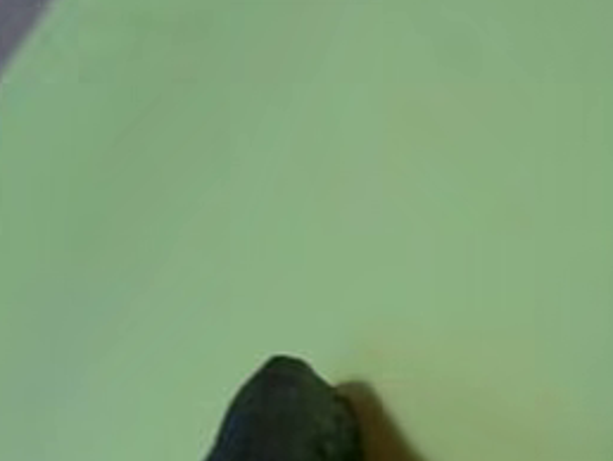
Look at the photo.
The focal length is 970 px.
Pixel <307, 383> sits 9.1 cm from the camera.
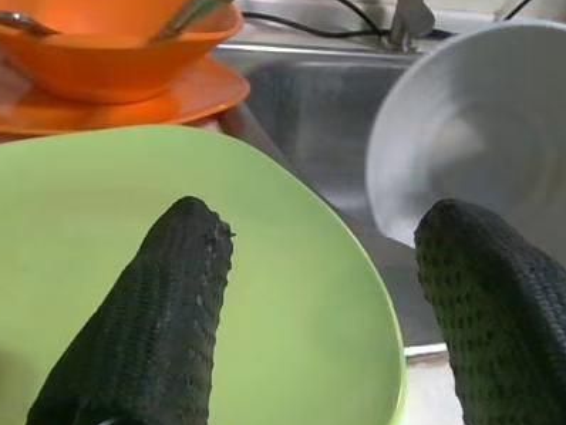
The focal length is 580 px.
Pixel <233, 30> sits 37.5 cm from the camera.
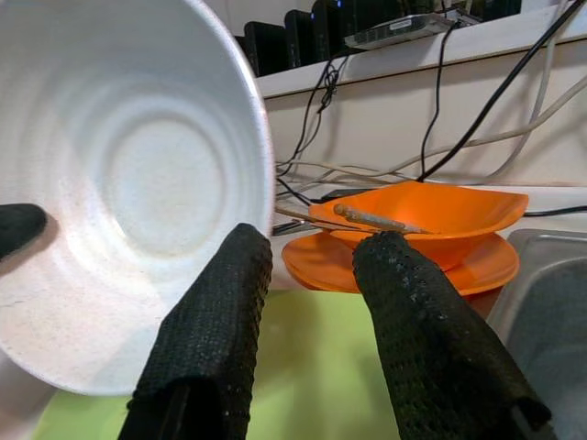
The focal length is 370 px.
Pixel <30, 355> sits 15.1 cm from the camera.
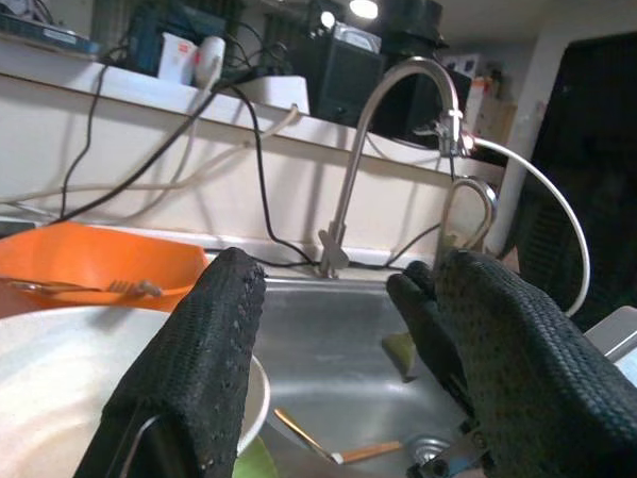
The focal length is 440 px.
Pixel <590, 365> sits 6.1 cm from the camera.
